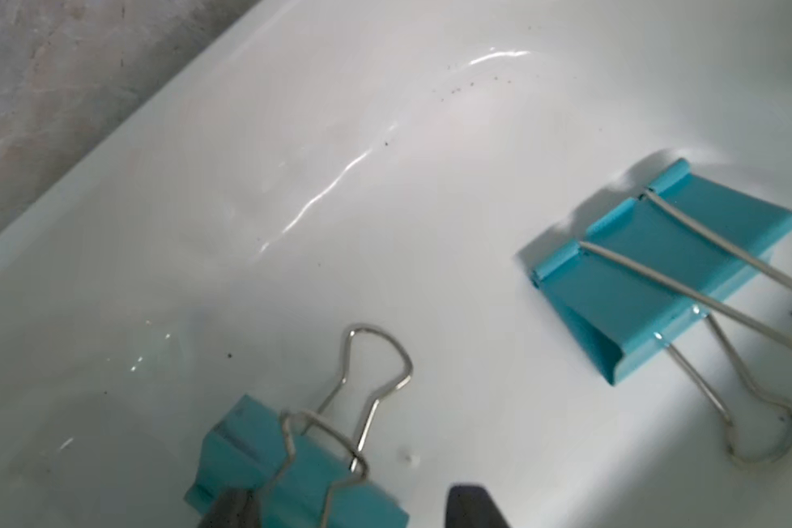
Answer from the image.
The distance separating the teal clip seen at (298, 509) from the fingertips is 3.9 cm.
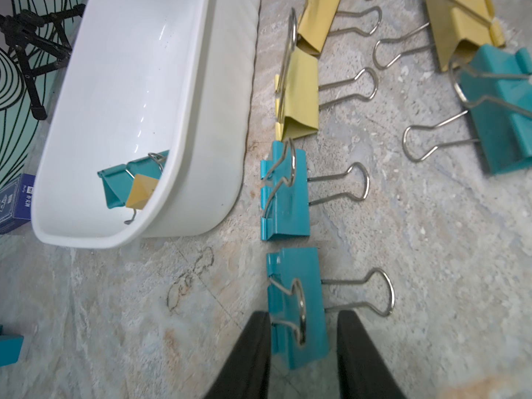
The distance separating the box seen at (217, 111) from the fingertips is 11.7 cm.
